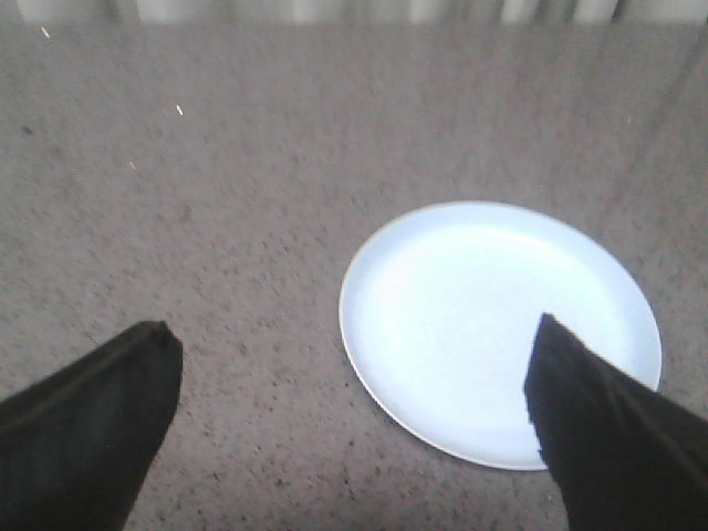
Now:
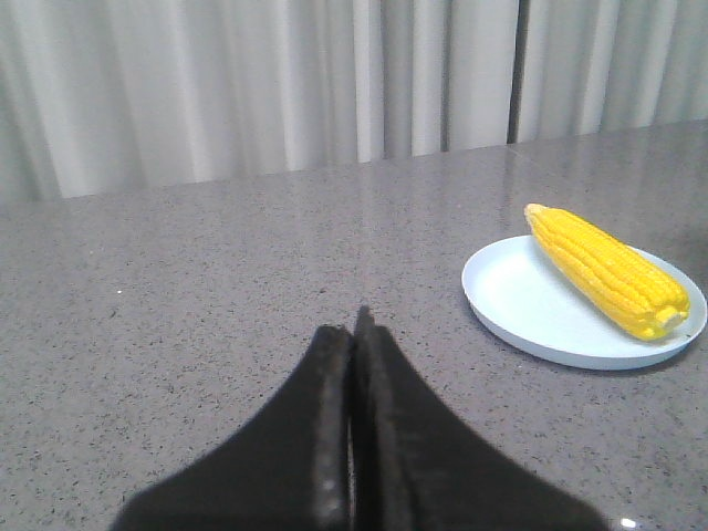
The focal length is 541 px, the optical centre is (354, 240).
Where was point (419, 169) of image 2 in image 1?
[583, 38]
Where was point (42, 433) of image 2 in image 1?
hidden
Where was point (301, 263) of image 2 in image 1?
[413, 179]
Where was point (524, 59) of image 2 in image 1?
out of view
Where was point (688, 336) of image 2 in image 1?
out of view
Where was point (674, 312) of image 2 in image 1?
out of view
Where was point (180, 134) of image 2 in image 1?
out of view
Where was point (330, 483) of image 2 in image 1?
on the gripper
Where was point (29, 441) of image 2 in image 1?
hidden
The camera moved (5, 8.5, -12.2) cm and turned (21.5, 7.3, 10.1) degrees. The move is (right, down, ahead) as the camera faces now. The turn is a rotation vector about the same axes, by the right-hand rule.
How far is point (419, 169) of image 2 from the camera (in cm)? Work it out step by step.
In image 1: (583, 38)
Lens distortion: small
With the camera's turn undone = (583, 38) rotated by (-21.5, -7.3, -10.1) degrees = (475, 226)
Parallax in y = 226 - 169 = 57 px
Pixels from centre = 226 - 240 = -14 px
Depth = (focal length × move down - pixels from centre × move ahead) / parallax = (541 × 8.5 - (-14) × (-12.2)) / 57 = (4598.5 - 170.8) / 57 = 4427.7 / 57 = 77.7 cm
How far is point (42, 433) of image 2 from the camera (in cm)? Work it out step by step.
In image 1: hidden, so can't triangulate
Estimated depth ≈ 35.3 cm
